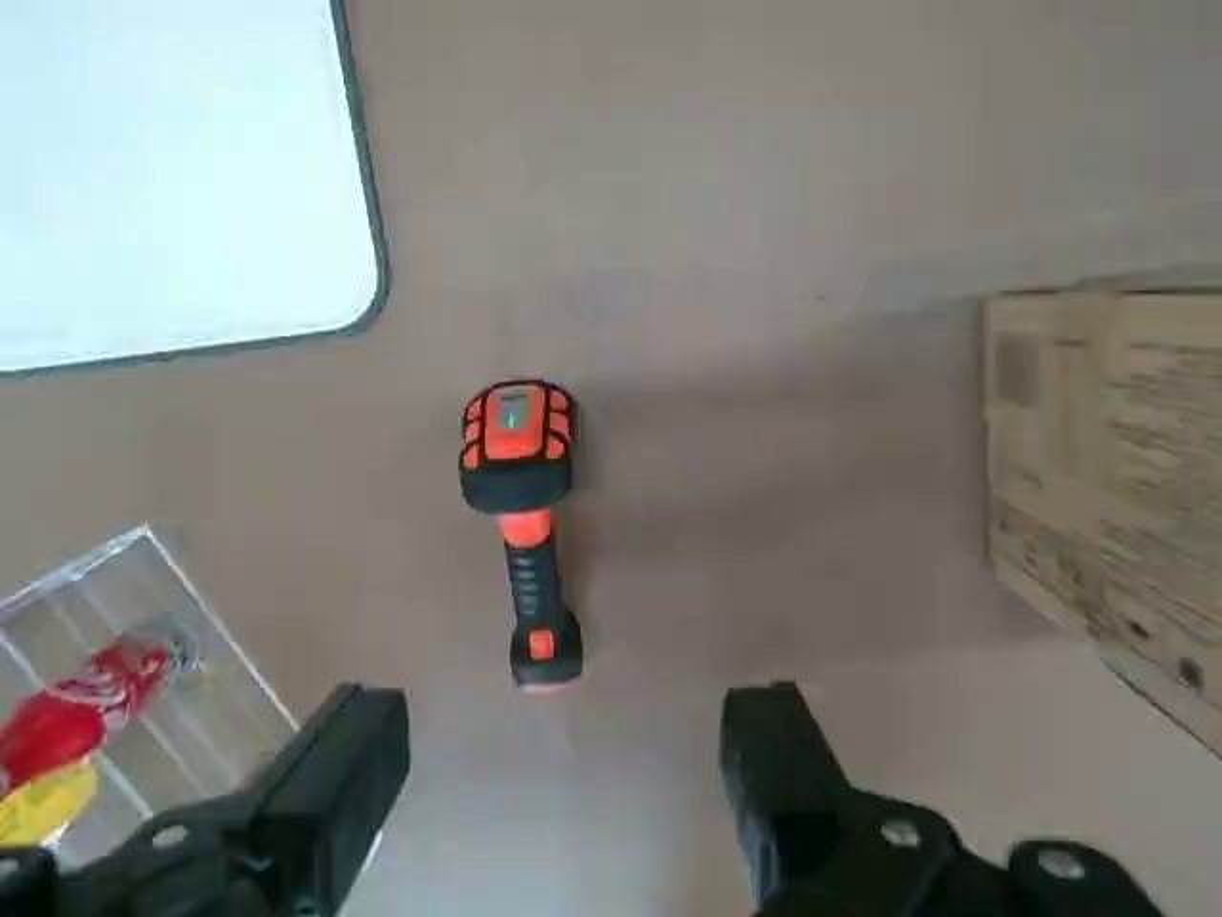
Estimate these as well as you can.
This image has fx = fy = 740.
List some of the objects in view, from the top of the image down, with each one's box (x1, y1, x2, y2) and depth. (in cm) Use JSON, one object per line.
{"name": "cardboard box", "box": [983, 285, 1222, 753], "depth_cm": 36.8}
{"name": "orange black handheld tool", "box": [460, 380, 582, 690], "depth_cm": 44.8}
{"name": "clear plastic container", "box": [0, 525, 296, 865], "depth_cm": 57.6}
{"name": "red bottle", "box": [0, 619, 197, 799], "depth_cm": 44.1}
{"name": "yellow object", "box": [0, 758, 97, 846], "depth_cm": 46.2}

